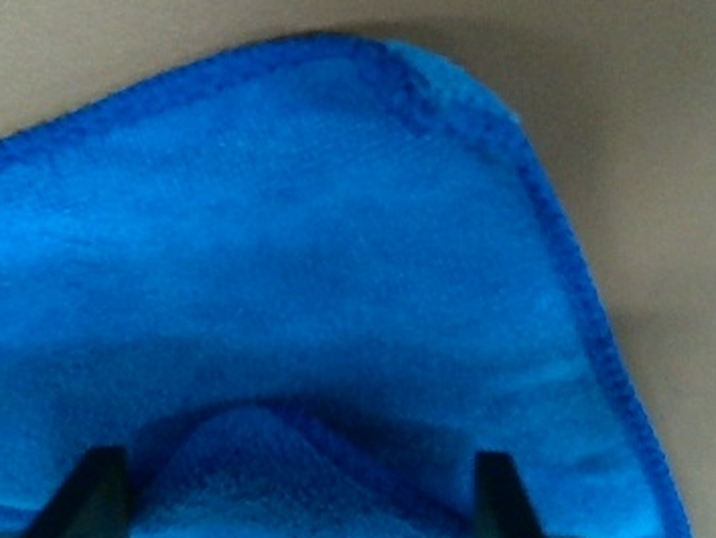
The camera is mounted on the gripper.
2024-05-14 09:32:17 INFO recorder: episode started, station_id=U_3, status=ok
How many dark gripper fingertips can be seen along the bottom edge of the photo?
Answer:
Two
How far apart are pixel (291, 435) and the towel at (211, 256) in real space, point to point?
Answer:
4.2 centimeters
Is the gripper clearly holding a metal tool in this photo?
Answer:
No, no metal tool is visible
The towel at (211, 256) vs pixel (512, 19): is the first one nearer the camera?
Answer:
nope
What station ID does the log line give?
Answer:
U_3
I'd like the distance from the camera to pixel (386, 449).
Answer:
16.3 centimeters
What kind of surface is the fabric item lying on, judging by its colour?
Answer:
A plain tan or beige surface
